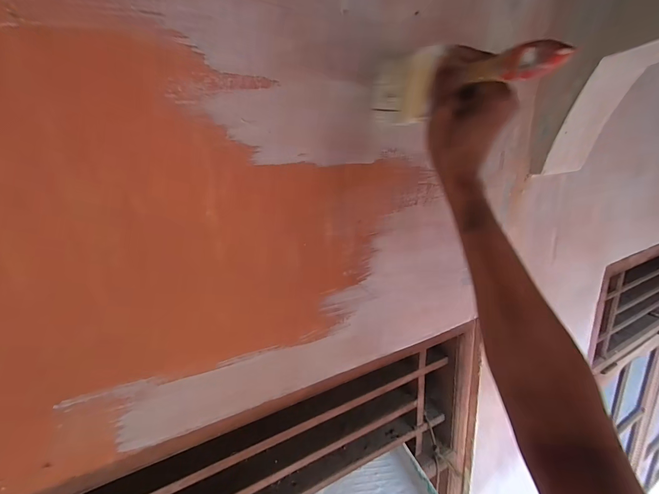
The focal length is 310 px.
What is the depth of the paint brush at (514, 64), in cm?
29.1
